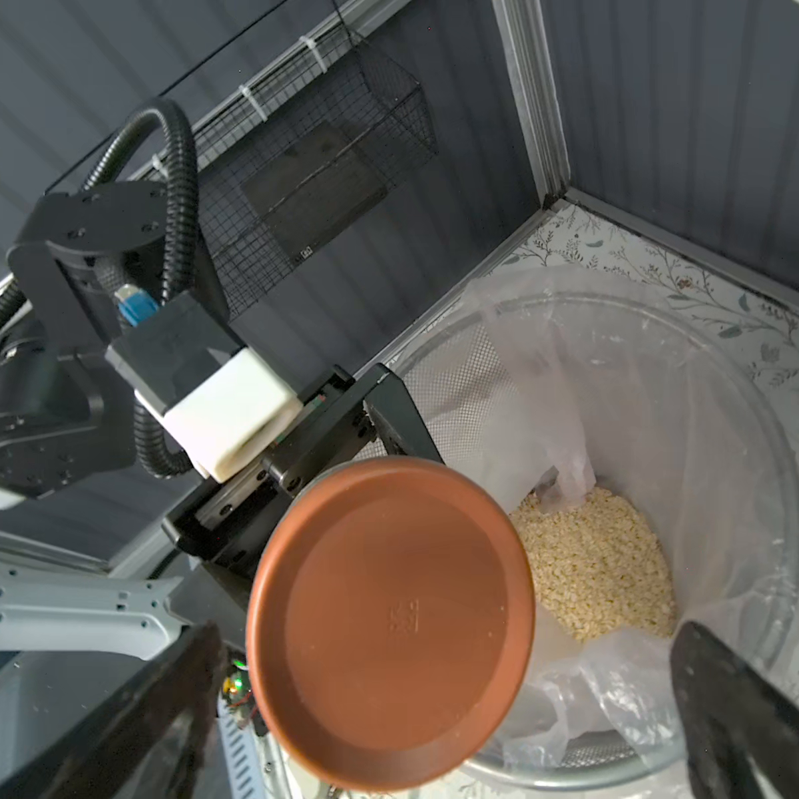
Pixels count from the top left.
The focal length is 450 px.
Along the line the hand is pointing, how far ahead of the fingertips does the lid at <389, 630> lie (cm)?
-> 1.8 centimeters
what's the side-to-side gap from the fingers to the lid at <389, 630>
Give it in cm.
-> 1.8 centimeters left
